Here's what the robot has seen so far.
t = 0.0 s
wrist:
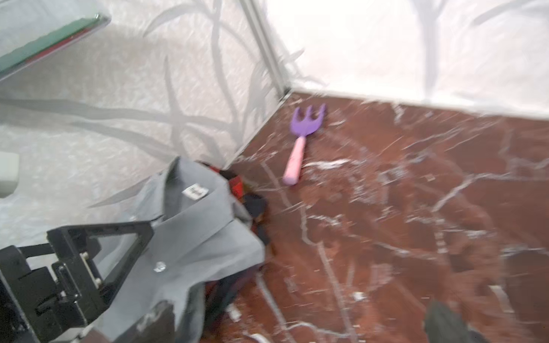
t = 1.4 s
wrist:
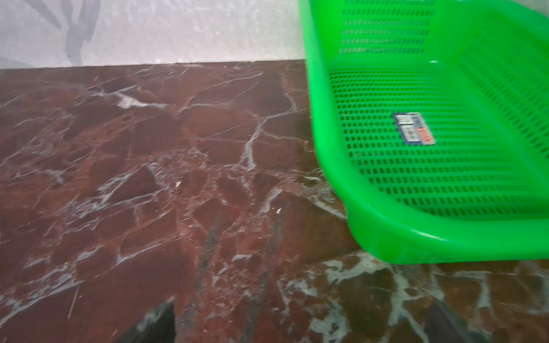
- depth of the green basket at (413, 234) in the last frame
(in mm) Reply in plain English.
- From where the picture was taken, the green basket at (413, 234) in the last frame is about 100 mm away.
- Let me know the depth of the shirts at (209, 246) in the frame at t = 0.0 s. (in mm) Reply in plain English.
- Judging by eye, the shirts at (209, 246) in the frame at t = 0.0 s is 331 mm from the camera.
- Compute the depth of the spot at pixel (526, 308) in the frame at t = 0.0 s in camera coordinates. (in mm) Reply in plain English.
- From the lens, the spot at pixel (526, 308) in the frame at t = 0.0 s is about 243 mm away.
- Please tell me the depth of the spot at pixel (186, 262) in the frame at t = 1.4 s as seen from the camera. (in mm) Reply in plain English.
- The spot at pixel (186, 262) in the frame at t = 1.4 s lies at roughly 202 mm from the camera.
